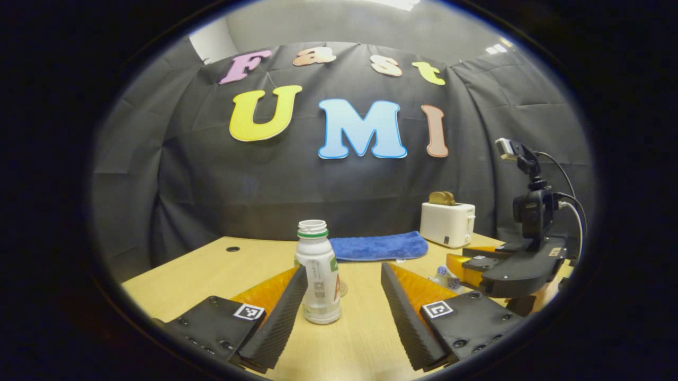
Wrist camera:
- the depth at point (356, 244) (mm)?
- Roughly 552 millimetres
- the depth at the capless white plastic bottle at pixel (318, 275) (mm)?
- Roughly 196 millimetres
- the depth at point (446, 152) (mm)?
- Roughly 688 millimetres
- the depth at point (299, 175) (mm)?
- Roughly 645 millimetres
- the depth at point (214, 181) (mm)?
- Roughly 619 millimetres
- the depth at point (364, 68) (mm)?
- Roughly 657 millimetres
